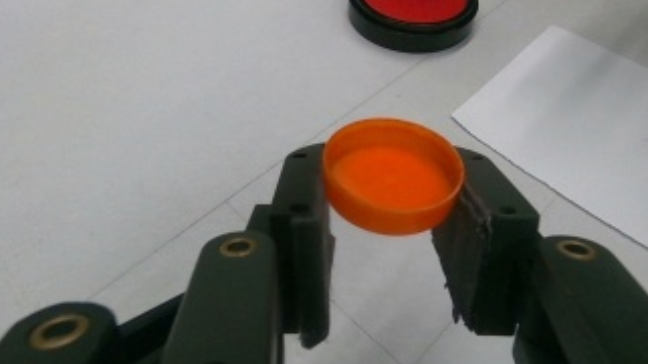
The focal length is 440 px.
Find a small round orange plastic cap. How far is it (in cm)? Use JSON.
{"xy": [392, 166], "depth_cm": 10.8}
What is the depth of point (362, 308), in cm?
14.6
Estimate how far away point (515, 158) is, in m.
0.19
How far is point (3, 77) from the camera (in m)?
0.20
